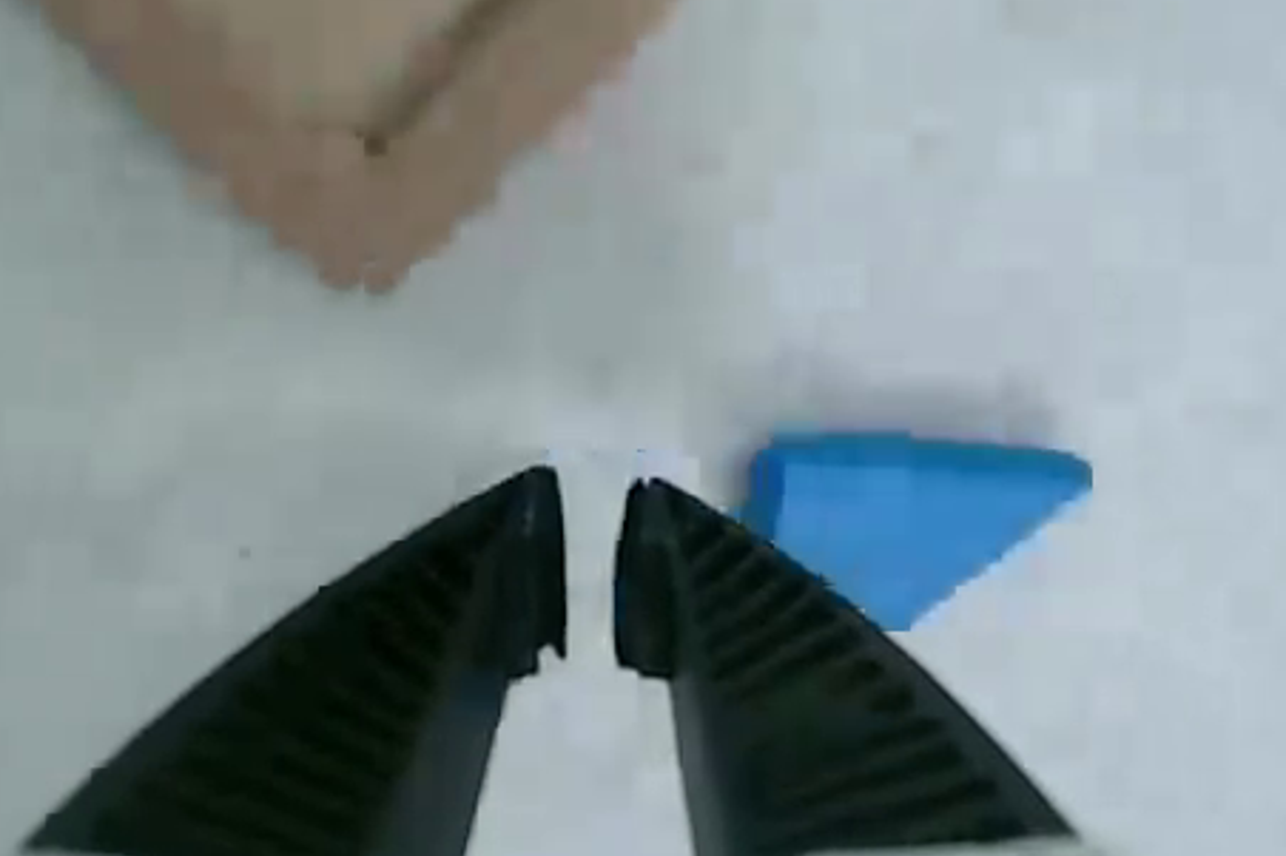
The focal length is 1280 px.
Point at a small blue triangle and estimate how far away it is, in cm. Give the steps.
Position in the image: (897, 519)
Endpoints: (903, 628), (923, 439)
Size in pixels = sqrt((923 - 903)^2 + (628 - 439)^2) = 190 px
Real size: about 2.0 cm
Depth = focal length * real size / size in pixels = 1280 * 2.0 / 190 = 13.5 cm
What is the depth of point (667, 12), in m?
0.126
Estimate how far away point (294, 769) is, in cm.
8.6
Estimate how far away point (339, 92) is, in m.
0.126
